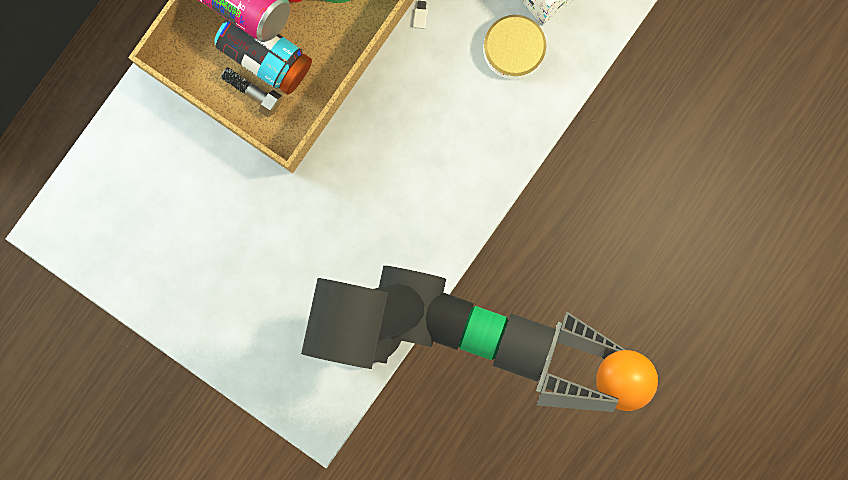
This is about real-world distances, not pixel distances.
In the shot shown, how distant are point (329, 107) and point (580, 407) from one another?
582 millimetres

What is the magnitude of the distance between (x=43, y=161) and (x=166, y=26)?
3.045 ft

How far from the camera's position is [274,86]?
2107mm

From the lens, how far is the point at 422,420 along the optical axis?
2935 mm

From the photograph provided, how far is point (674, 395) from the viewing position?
2939 mm

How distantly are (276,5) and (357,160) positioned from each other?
0.25 meters

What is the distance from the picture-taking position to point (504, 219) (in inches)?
116.50

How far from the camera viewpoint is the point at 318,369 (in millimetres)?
2128

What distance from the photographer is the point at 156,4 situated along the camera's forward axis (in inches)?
117.47

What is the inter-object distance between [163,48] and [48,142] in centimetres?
89.3

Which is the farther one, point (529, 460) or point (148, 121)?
point (529, 460)

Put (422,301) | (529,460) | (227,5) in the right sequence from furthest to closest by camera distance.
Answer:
1. (529,460)
2. (227,5)
3. (422,301)

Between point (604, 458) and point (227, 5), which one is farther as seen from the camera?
point (604, 458)

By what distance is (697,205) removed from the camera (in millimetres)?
2961

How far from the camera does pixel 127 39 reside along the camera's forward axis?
298.0 cm

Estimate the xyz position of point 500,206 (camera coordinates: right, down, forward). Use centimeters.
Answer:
(10.5, -4.6, 214.2)

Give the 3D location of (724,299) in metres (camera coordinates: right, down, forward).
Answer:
(0.569, 0.113, 2.950)
